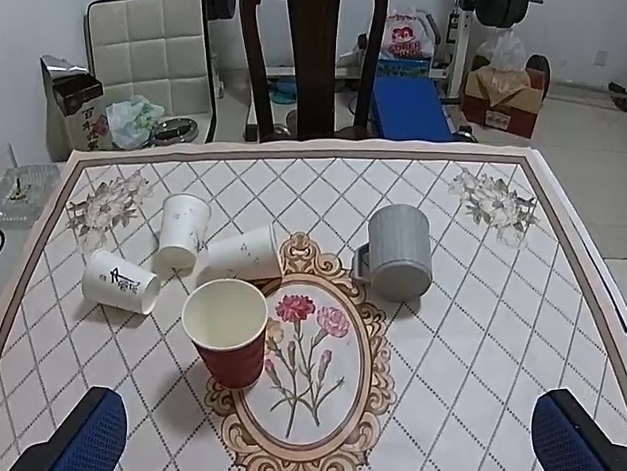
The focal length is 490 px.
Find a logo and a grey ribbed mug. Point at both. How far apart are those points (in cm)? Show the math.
Logo: at (118, 282), depth ≈ 57.4 cm
Grey ribbed mug: at (399, 251), depth ≈ 59.4 cm
Gap in the image plane ≈ 35.1 cm
Depth gap = 59.4 − 57.4 = 2.0 cm
Straight-line distance = √(gap in the image plane² + depth gap²) = √(35.1² + 2.0²) = 35.2 cm
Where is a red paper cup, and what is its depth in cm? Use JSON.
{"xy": [230, 328], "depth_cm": 48.9}
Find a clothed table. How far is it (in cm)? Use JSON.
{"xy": [451, 426], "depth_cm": 51.1}
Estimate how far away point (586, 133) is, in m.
2.401
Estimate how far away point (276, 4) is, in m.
2.282
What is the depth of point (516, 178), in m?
0.836
